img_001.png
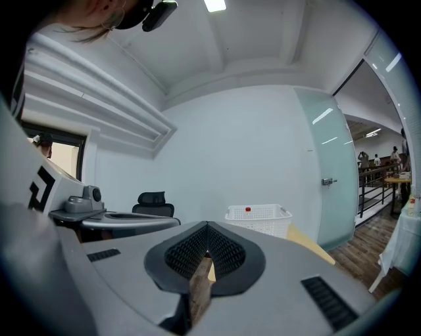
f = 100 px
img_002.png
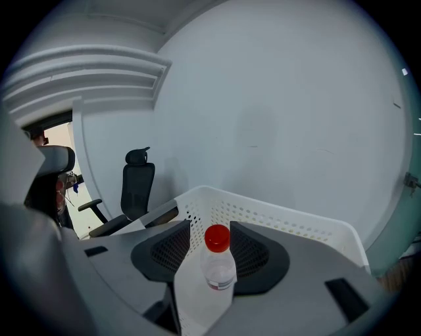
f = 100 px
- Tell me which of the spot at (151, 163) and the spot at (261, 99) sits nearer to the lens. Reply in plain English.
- The spot at (261, 99) is closer to the camera.
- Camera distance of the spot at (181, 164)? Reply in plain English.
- Looks like 112.0 cm.
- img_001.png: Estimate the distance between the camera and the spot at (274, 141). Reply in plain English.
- About 107.6 cm from the camera.
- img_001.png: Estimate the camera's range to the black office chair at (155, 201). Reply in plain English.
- Depth: 100.6 cm.
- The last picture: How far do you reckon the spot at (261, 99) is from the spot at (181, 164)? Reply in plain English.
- roughly 97.1 cm
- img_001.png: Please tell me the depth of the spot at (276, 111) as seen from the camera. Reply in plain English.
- Somewhere near 107.4 cm.
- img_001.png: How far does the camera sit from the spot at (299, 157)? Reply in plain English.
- Close to 98.0 cm.
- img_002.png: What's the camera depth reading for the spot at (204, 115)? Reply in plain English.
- Approximately 73.6 cm.
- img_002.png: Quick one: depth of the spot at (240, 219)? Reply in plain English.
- Roughly 21.5 cm.
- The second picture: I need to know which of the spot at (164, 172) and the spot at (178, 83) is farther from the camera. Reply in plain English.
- The spot at (164, 172), by depth.
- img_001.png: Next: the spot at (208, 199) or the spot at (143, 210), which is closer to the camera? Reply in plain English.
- Closer: the spot at (143, 210)
